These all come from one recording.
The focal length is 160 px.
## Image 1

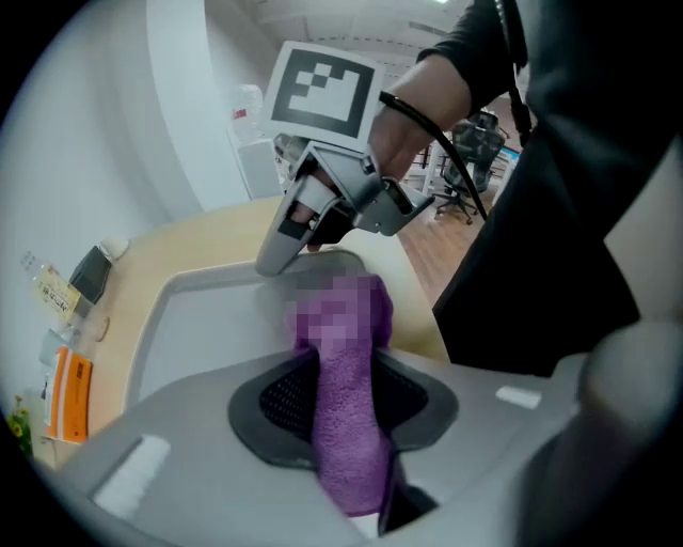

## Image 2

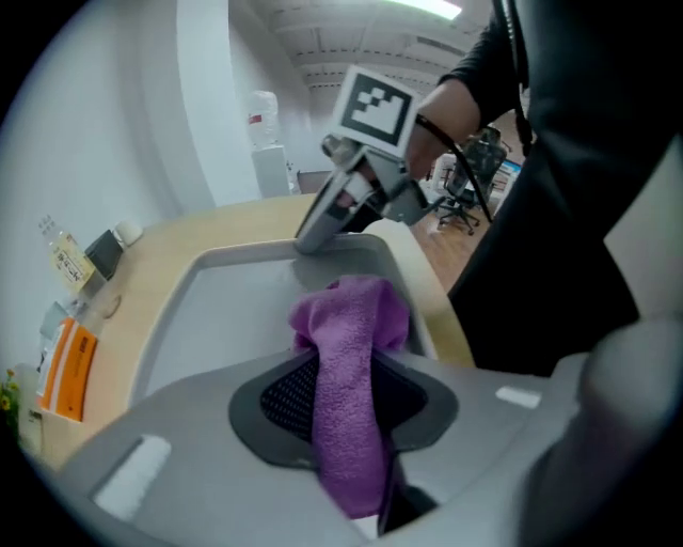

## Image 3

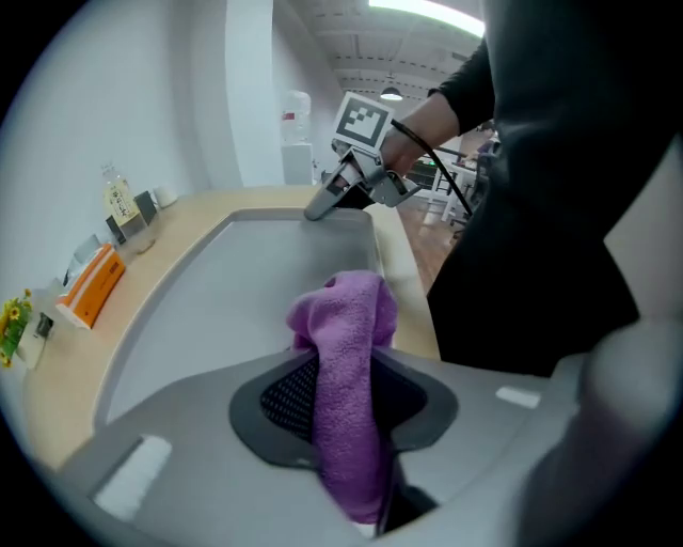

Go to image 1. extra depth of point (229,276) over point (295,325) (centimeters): 5.6
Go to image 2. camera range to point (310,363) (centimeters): 8.9
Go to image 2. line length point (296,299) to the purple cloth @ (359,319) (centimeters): 8.0
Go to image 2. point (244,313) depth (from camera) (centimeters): 14.2
